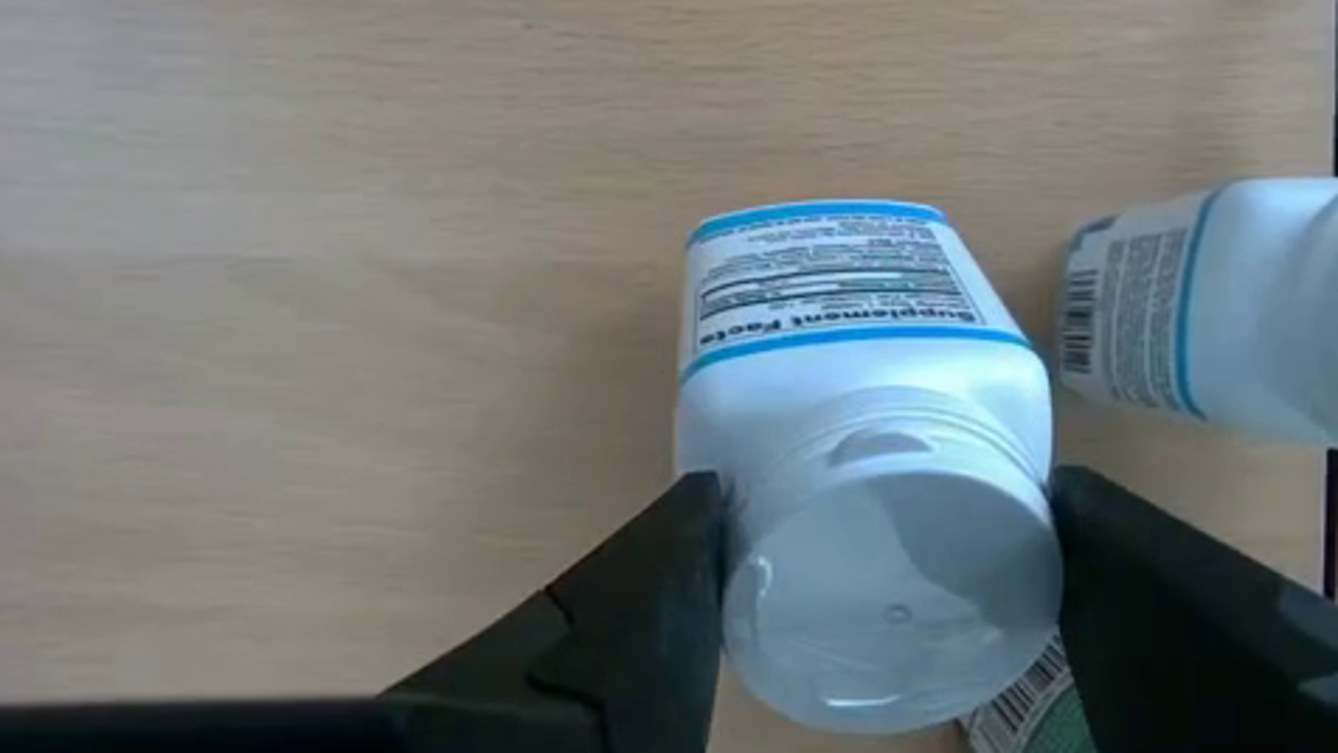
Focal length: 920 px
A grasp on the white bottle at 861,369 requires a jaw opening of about 4.0cm.
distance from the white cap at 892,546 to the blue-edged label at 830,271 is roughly 4.5cm
